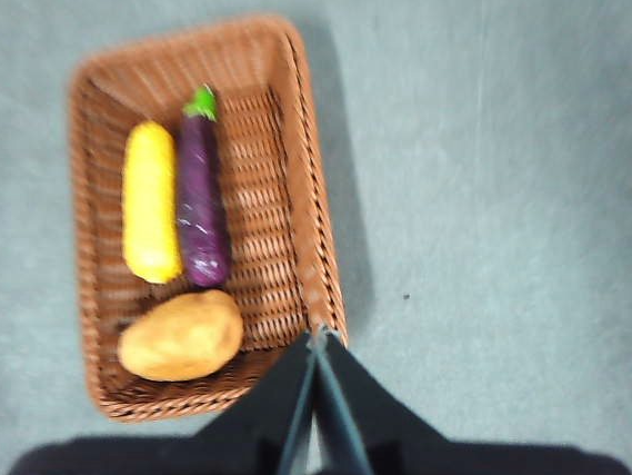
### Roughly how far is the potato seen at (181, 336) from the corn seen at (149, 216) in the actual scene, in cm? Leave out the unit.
9.8

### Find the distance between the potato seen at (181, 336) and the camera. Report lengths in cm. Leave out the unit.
34.2

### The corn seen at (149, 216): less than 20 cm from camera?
nope

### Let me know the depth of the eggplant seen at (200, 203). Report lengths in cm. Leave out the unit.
37.9

